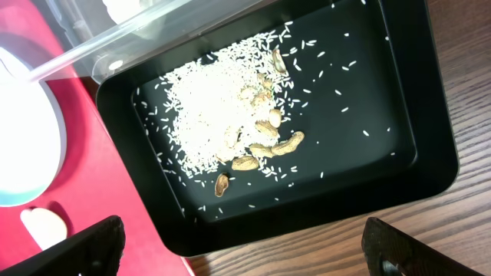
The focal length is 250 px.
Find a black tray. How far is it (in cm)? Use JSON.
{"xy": [374, 180], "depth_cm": 24.1}
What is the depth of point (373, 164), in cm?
23.8
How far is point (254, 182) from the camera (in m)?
0.26
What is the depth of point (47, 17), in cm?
23.4
